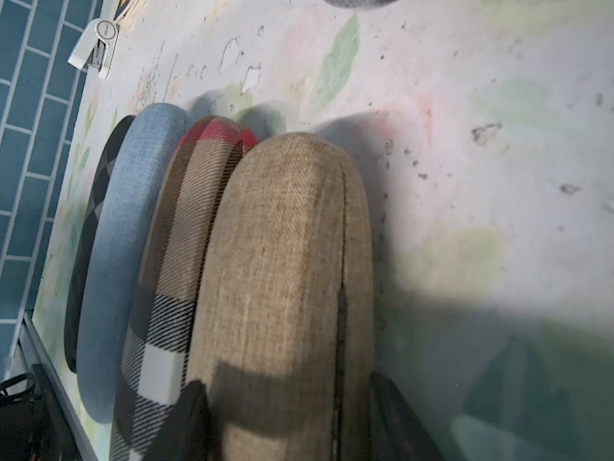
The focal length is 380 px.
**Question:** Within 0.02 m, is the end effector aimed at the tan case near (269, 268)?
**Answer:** No

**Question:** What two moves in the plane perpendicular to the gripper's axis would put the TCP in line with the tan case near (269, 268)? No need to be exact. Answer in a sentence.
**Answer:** To line the gripper up with the tan case near (269, 268) in its own frame, it should move 0.01 m to the left and 0.03 m up.

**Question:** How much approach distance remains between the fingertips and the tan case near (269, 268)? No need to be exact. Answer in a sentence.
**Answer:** The tan case near (269, 268) lies ahead of the gripper tips, along the gripper axis, by 0.01 m.

